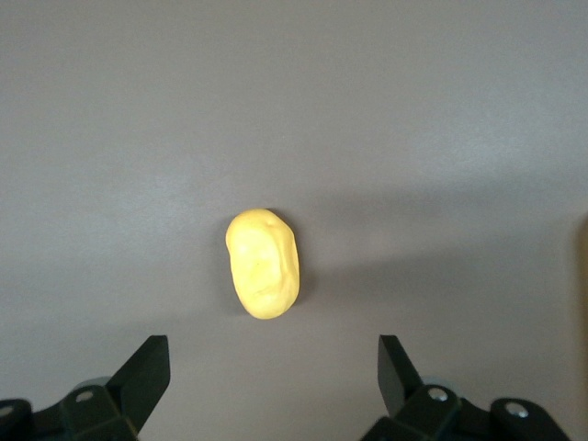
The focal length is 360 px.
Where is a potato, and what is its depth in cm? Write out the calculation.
Position in the image: (264, 264)
Edge pixels: (254, 208), (274, 317)
Size in pixels = sqrt((274 - 254)^2 + (317 - 208)^2) = 111 px
True size ≈ 9.0 cm
Distance from the camera = focal length * true size / size in pixels = 360 * 9.0 / 111 = 29.2 cm
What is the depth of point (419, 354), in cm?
32.7
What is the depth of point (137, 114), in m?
0.326
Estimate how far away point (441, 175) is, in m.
0.324
